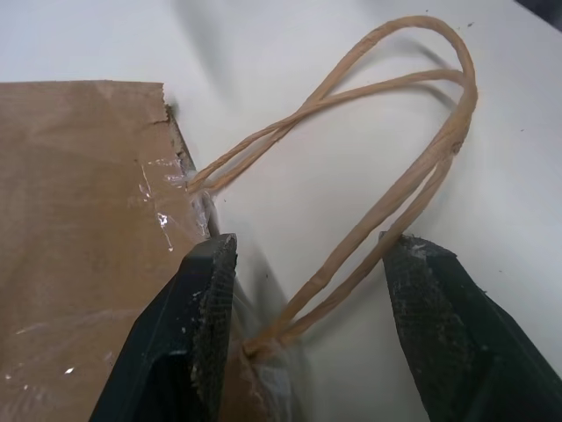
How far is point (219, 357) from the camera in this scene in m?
0.08

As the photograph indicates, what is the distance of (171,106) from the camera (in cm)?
17.2

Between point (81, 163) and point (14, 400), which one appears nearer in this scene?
point (14, 400)

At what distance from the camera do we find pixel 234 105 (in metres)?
0.15

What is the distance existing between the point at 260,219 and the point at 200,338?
68 millimetres

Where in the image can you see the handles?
(407, 187)

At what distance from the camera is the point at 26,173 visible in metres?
0.13

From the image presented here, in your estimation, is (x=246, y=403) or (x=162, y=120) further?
(x=162, y=120)

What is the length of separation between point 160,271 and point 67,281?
30 mm

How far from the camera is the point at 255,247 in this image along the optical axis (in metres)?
0.12

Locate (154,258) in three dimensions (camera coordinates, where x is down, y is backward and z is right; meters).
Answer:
(0.015, -0.119, -0.043)

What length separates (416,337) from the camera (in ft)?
0.26

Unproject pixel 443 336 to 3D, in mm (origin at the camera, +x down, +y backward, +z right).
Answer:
(24, -68, 32)

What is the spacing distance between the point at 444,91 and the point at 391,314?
3.04 inches

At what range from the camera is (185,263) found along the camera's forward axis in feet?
0.26

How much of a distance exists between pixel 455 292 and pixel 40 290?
0.12m

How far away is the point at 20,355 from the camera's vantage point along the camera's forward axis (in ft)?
0.32

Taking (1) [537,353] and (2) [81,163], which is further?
(2) [81,163]
